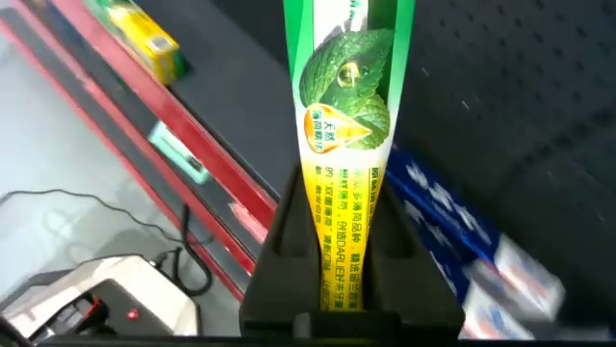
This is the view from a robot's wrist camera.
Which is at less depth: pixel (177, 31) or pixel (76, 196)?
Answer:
Pixel (177, 31).
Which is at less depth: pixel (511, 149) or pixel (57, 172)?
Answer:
Pixel (511, 149).
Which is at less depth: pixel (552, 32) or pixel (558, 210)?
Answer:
Pixel (552, 32).
